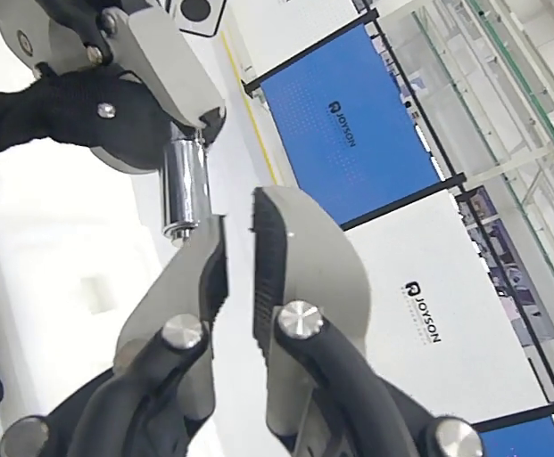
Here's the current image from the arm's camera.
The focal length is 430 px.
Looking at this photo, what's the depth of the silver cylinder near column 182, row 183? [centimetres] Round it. 16 cm
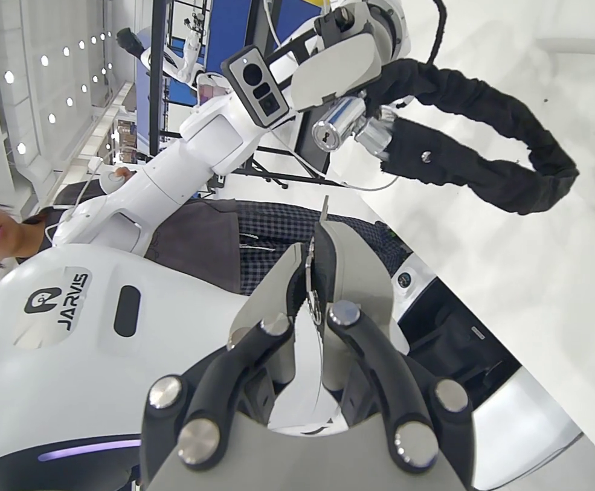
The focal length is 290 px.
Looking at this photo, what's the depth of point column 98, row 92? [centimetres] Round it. 591 cm
